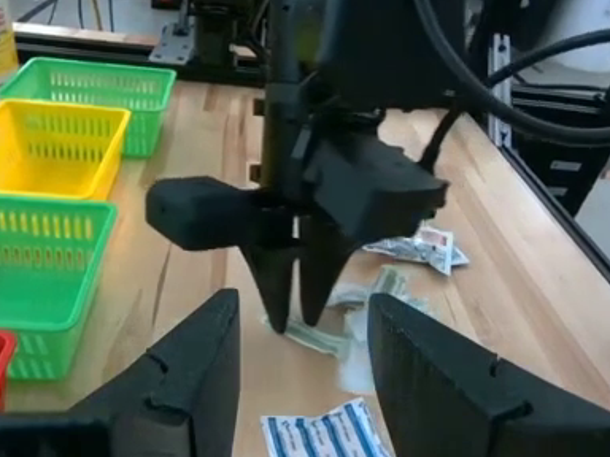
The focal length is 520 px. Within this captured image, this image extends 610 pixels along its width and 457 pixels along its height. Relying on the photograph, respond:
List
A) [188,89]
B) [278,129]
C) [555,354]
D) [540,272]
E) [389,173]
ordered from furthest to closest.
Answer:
[188,89], [540,272], [555,354], [278,129], [389,173]

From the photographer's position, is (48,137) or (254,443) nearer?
(254,443)

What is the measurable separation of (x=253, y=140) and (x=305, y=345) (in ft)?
0.965

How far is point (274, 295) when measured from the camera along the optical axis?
317 mm

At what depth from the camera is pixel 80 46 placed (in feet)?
2.272

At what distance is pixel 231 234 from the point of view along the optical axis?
0.266m

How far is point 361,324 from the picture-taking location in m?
0.346

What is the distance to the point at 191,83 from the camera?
67.7cm

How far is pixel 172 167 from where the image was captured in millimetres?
491

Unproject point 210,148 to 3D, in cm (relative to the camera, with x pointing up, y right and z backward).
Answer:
(8.4, -10.0, -53.4)

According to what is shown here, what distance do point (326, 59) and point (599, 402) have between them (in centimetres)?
28.2

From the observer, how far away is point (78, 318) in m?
0.247

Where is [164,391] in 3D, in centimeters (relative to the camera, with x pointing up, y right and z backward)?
(-2.0, -1.8, -6.3)

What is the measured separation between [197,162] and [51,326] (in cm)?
29.2

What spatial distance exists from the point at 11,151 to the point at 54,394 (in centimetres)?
25.4

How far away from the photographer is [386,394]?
9.6cm

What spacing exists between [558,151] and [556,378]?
515 mm

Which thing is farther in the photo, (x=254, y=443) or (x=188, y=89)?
(x=188, y=89)

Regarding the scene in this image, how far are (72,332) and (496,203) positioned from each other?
0.422 m

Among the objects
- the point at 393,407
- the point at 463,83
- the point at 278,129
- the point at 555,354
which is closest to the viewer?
the point at 393,407

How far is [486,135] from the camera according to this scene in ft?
2.229

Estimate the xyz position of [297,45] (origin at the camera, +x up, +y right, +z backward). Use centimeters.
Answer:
(8.8, -0.4, -24.6)
